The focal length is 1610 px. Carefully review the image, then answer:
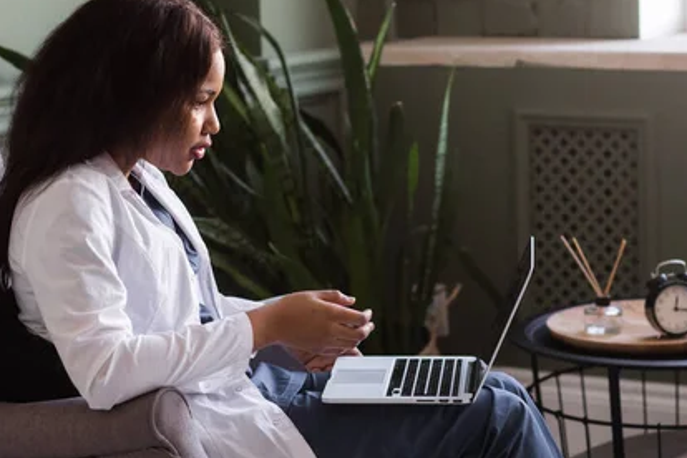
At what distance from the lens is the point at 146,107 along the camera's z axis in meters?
2.06

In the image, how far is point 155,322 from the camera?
2087mm

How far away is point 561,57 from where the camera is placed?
11.3 feet

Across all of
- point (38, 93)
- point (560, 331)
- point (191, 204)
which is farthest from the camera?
point (191, 204)

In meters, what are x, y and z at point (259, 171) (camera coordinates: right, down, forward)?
(-0.17, -0.12, 3.31)

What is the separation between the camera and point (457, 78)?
360 cm

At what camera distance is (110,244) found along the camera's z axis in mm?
2024

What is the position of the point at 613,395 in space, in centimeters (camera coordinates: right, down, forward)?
(45, 28, 267)

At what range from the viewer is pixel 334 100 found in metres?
3.71

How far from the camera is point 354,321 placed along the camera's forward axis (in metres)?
2.10

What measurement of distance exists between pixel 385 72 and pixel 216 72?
1622 mm

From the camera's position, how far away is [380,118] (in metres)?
3.74

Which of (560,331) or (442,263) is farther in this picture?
(442,263)

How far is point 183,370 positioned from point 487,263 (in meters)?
1.78

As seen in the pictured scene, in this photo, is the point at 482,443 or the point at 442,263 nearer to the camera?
the point at 482,443

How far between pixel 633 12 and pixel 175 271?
5.70ft

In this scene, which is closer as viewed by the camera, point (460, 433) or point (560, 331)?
point (460, 433)

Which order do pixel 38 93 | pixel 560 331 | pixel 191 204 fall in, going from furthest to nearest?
pixel 191 204 → pixel 560 331 → pixel 38 93

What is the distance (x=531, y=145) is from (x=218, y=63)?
1.56 m

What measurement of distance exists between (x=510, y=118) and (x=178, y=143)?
158 centimetres

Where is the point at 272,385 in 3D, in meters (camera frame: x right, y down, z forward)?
(-0.10, 0.22, 2.29)

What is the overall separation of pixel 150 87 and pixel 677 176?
165cm

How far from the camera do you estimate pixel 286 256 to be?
10.4ft
